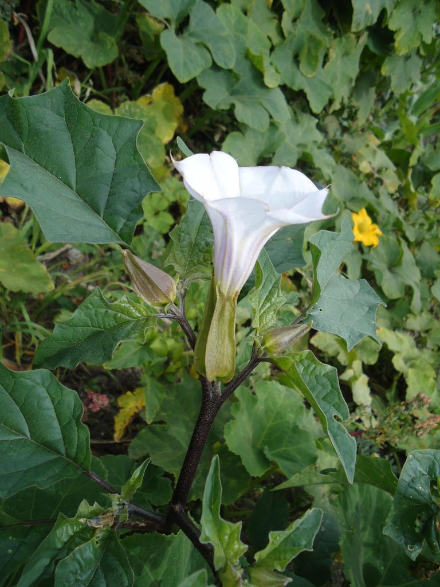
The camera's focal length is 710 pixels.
the thin twig at pixel (130, 506) or the spot at (305, 67) nearer to camera
thin twig at pixel (130, 506)

between the large lobed leaf at pixel (341, 291) and the green calyx at pixel (217, 337) which is further from camera
large lobed leaf

Which is further off, the yellowing leaf at pixel (166, 111) or the flower tube?
yellowing leaf

What depth does the camera see the spot at (270, 297) at in cm?
29

Less than 30 cm between the lens and the spot at (405, 203)? Answer yes or no.
no

please estimate depth for the spot at (253, 450)
Answer in cm.
42

distance the thin twig at pixel (130, 506) and the yellowing leaf at pixel (166, 111)
Answer in cm.
40

